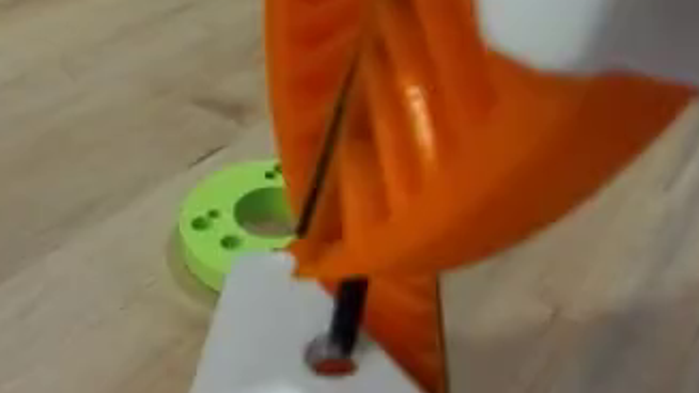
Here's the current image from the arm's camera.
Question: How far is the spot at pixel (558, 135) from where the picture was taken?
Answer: 9.3 centimetres.

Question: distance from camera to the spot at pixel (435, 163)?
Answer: 10.8 centimetres.

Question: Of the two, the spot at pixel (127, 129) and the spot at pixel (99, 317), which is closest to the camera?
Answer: The spot at pixel (99, 317).

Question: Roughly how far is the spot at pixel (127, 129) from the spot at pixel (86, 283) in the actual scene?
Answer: 12.1 centimetres.

